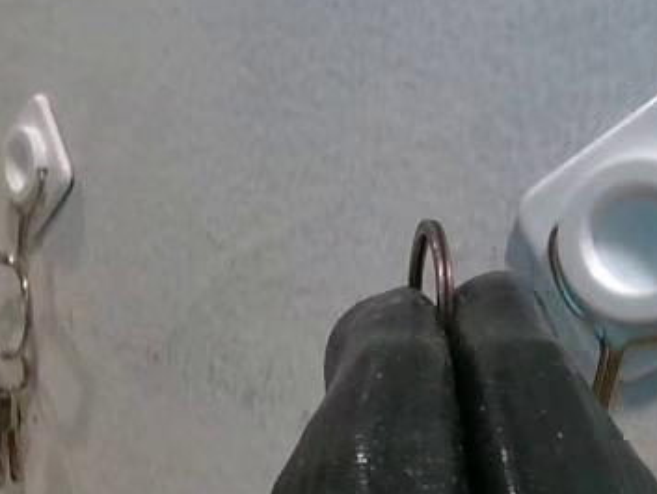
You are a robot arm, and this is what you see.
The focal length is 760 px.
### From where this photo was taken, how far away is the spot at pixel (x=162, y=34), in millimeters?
~232 mm

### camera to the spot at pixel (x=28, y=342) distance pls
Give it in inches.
~11.9 in

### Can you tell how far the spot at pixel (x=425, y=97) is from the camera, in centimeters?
~16.2 cm

